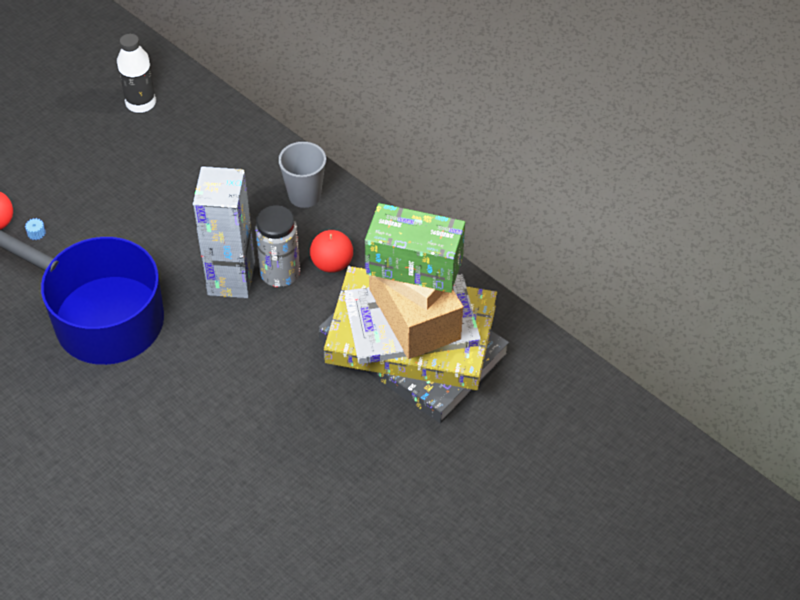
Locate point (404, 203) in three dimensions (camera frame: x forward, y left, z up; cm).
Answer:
(325.3, -1.0, 21.2)

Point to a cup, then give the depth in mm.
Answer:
[303, 172], 2394 mm

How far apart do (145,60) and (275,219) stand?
17.10 inches

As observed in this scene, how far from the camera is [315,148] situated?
2351mm

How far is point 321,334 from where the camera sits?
221.4cm

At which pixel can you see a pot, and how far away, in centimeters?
[99,297], 226.9 centimeters

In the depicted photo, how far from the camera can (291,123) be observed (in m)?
3.396

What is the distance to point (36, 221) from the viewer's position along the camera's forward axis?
2338 mm

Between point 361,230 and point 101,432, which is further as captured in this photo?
point 361,230

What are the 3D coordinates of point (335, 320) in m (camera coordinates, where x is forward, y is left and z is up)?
(2.168, 0.094, -0.030)

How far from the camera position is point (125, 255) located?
2247 millimetres

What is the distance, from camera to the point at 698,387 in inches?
116.77

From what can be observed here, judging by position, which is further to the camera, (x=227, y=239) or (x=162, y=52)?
(x=162, y=52)

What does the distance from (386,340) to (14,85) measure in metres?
0.878

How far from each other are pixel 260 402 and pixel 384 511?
255 millimetres

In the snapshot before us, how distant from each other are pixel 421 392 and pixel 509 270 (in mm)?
1045

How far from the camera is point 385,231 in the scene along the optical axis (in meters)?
2.006

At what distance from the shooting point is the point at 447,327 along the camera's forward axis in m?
2.088
